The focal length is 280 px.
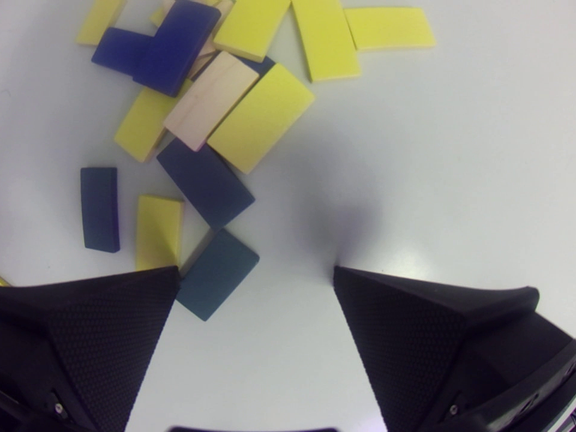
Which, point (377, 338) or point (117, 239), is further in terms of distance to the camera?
point (117, 239)

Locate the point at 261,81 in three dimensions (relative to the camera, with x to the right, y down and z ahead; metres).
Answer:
(-0.009, -0.051, 0.094)

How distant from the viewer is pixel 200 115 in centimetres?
9.7

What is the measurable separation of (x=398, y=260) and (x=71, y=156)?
0.567 feet

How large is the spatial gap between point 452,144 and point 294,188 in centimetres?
7.7

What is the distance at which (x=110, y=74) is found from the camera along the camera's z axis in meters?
0.10

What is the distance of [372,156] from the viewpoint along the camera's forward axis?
4.31 inches

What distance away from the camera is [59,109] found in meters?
0.10

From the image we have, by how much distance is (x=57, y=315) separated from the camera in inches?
1.47

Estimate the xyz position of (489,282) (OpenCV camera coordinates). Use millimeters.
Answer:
(116, 39, 121)

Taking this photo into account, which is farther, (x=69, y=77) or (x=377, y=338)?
(x=69, y=77)

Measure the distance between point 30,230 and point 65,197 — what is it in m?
0.05

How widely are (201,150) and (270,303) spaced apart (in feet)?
0.24

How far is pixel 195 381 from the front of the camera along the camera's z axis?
0.14 metres

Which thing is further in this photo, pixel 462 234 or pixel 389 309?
pixel 462 234

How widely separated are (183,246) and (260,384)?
89 millimetres

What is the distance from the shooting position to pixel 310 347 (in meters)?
0.13

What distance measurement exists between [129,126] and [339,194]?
0.10 meters

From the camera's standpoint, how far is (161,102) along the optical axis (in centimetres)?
10.0

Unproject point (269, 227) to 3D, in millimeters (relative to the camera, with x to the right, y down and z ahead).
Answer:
(-8, 5, 116)

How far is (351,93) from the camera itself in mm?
105
